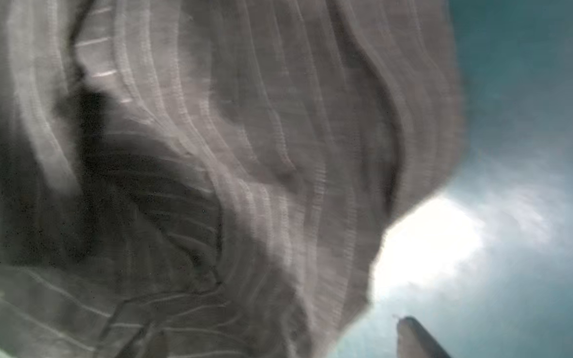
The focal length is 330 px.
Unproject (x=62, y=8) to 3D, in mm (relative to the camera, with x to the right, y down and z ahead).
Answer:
(-89, -63, 122)

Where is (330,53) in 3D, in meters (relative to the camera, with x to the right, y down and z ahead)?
(0.016, -0.044, 0.122)

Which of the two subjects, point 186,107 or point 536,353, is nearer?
point 186,107

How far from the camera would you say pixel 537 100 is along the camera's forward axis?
0.403 ft

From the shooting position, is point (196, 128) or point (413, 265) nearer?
point (196, 128)

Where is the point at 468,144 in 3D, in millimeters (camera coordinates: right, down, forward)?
(72, -13, 135)

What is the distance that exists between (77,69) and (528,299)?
20.9 cm

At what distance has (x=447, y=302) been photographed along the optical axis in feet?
0.523

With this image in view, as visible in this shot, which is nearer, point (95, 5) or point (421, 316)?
point (95, 5)

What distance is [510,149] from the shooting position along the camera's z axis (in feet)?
0.429

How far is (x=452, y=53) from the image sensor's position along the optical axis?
0.407ft

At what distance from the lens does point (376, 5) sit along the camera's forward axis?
12.2 centimetres

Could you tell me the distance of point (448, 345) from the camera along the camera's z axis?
0.167 metres

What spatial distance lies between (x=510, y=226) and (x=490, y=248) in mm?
12

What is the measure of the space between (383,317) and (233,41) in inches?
5.59

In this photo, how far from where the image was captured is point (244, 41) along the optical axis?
0.399ft

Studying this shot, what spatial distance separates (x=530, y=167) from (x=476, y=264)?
0.044 metres

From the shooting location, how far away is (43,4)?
122 mm

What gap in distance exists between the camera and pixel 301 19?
12.1 centimetres

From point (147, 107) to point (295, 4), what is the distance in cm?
7.0

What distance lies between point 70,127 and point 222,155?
0.076 m
